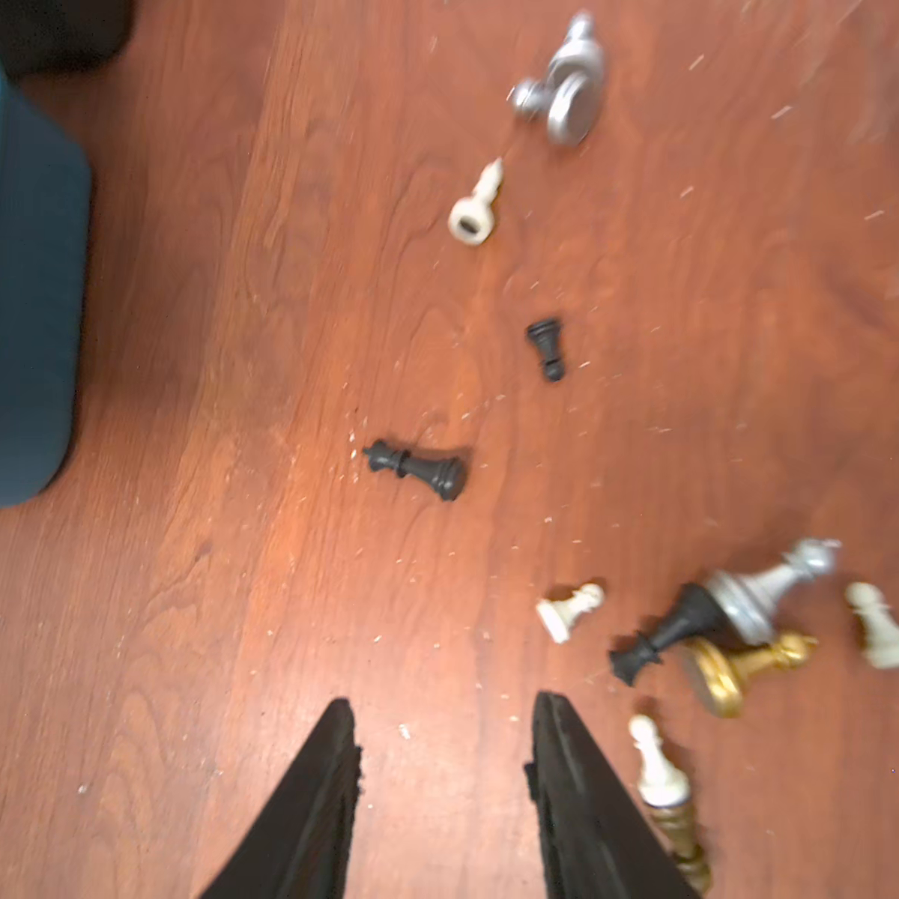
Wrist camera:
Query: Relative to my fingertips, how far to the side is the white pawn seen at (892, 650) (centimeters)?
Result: To line the gripper up with the white pawn seen at (892, 650), it needs to move 13.7 centimeters right.
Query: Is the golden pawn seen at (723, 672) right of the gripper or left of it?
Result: The lateral correction needed for the golden pawn seen at (723, 672) is to the right.
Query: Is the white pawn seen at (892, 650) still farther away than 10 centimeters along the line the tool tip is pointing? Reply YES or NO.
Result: NO
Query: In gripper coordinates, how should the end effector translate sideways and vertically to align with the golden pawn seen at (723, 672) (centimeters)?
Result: The sideways and vertical offset from the gripper's axis to the golden pawn seen at (723, 672) is 8.5 centimeters right and 4.4 centimeters down.
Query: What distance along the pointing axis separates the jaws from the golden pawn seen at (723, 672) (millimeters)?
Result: The axial distance from the jaws to the golden pawn seen at (723, 672) is 51 millimeters.
